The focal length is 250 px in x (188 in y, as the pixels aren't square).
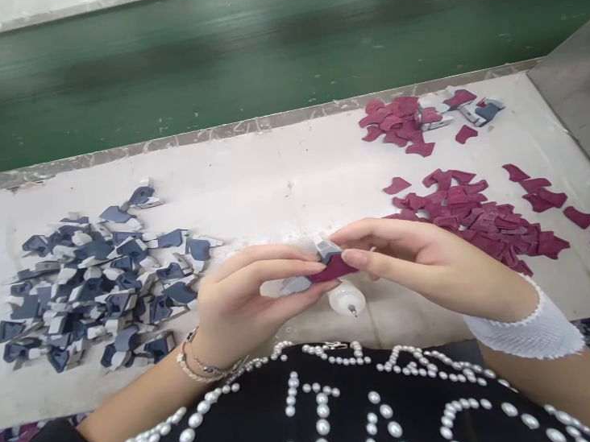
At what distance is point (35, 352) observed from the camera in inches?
12.47

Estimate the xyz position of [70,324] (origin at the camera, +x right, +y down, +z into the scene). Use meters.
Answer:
(-0.263, 0.160, 0.307)

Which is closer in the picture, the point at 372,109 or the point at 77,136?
the point at 372,109

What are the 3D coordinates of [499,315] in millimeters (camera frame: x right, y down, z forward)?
(124, 76, 159)

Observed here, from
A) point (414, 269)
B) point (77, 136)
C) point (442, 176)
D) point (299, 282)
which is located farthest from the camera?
point (77, 136)

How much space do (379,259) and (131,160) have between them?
1.296 ft

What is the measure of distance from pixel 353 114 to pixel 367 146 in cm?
6.9

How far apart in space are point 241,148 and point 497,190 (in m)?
0.35

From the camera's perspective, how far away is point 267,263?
0.553 ft

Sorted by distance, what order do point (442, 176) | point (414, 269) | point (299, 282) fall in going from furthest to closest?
point (442, 176)
point (299, 282)
point (414, 269)

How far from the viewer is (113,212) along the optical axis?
0.34m

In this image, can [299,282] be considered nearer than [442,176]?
Yes

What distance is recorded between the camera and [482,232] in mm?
301

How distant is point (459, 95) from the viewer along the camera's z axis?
323 mm

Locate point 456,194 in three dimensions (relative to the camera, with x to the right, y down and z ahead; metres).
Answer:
(0.202, -0.044, 0.315)

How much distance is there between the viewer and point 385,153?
33.7cm

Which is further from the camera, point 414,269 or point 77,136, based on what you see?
point 77,136

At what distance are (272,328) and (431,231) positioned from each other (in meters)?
0.14

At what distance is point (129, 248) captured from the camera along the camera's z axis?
0.32 meters

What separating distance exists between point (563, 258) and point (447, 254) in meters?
0.26

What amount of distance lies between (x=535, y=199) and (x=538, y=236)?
0.06m

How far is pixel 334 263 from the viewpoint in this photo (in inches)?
7.19

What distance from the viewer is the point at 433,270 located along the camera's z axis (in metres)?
0.16
